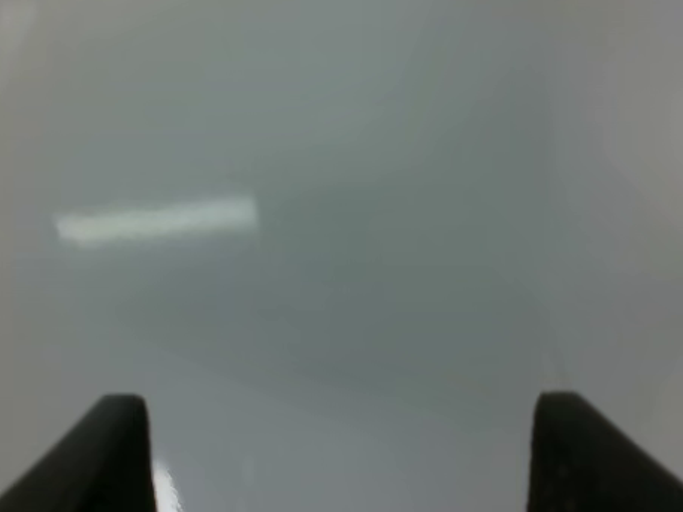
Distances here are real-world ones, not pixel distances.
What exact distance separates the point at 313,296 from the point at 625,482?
17.6 cm

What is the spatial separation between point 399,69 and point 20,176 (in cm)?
11.6

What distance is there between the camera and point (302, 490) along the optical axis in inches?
11.56

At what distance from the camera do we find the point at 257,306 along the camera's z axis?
28.1 cm

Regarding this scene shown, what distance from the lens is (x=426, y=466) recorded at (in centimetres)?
30.8

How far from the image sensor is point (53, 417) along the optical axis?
0.27m

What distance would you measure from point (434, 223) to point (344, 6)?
7.2 cm

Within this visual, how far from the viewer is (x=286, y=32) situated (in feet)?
0.87

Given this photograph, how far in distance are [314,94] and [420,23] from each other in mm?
40

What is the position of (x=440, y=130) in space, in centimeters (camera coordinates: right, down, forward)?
(3.1, -3.9, 28.3)

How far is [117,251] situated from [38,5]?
7.3 centimetres

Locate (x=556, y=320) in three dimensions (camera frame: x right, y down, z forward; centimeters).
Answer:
(7.1, 2.1, 30.6)

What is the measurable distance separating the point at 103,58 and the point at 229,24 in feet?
0.12

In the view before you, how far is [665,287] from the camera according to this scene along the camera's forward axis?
32.2cm

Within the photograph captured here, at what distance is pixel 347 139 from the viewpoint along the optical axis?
275mm

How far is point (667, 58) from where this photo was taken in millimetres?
305

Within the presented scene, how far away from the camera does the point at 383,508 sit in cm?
30.5

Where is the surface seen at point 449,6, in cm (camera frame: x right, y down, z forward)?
(3.3, -7.6, 27.9)
